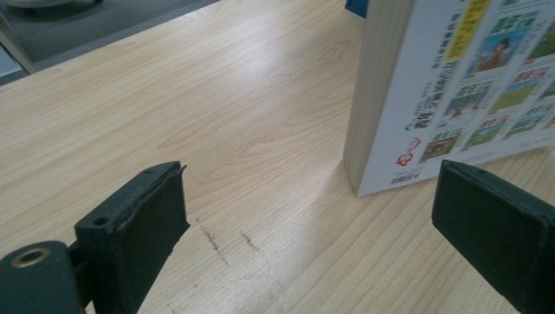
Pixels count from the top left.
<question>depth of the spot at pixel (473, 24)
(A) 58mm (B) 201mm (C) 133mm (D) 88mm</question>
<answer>(C) 133mm</answer>
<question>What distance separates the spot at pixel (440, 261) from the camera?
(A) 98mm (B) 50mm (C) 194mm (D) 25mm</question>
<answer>(C) 194mm</answer>
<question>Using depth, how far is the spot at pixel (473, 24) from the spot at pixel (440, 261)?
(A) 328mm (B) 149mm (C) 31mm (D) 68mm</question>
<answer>(B) 149mm</answer>
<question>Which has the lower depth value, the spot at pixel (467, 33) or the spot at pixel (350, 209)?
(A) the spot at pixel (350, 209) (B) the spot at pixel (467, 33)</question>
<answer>(B) the spot at pixel (467, 33)</answer>
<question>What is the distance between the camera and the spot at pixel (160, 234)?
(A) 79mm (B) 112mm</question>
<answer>(A) 79mm</answer>
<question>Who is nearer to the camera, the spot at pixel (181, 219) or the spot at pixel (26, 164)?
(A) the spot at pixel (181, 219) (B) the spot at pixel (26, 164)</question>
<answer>(A) the spot at pixel (181, 219)</answer>
